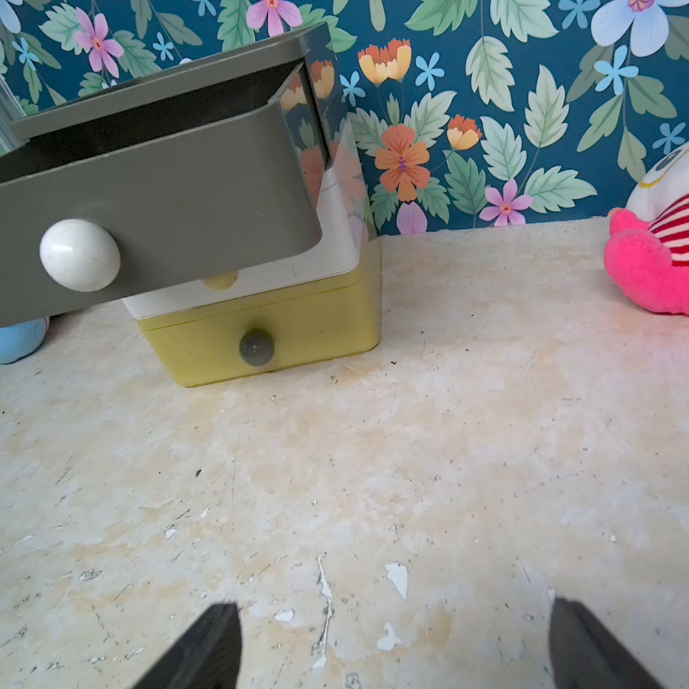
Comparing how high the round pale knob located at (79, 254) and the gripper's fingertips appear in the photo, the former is higher.
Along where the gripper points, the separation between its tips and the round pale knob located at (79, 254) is 12.2 cm.
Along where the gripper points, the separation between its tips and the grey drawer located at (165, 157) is 13.5 cm.
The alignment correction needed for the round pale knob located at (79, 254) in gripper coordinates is 13.0 cm to the left and 5.0 cm up.
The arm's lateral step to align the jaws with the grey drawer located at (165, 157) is 9.2 cm to the left.
